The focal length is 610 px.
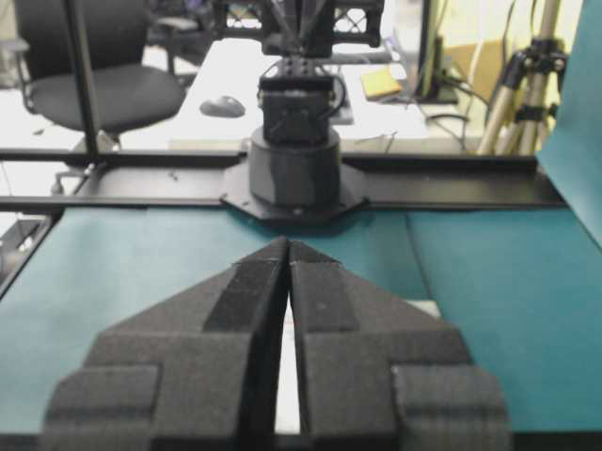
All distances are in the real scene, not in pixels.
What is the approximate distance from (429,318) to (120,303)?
0.577 metres

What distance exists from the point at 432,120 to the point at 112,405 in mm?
1271

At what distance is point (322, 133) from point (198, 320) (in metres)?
0.664

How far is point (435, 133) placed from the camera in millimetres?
1223

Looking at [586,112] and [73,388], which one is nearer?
[73,388]

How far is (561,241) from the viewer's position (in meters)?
0.744

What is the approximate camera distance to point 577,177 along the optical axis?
2.662ft

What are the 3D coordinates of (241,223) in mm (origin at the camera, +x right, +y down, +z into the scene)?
(-71, -15, 780)

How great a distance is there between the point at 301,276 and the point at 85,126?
86.2 cm

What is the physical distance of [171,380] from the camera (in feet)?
0.259

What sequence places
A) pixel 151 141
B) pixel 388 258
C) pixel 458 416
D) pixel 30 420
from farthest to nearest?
pixel 151 141 → pixel 388 258 → pixel 30 420 → pixel 458 416

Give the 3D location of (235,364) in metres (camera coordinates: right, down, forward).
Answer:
(-0.009, 0.018, 0.086)

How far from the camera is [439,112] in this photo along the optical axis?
1.347m

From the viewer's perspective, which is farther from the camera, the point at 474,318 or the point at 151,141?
the point at 151,141

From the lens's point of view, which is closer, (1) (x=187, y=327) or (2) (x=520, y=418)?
(1) (x=187, y=327)

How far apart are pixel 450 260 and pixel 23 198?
56.4cm

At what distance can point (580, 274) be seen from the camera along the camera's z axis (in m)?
0.680

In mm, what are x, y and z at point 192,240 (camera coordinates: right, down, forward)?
(-127, 7, 742)

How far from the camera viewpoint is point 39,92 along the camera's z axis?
209.9 centimetres

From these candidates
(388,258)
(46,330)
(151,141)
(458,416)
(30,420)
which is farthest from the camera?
(151,141)

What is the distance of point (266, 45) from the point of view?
2.295ft

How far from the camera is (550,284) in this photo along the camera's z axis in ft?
2.181
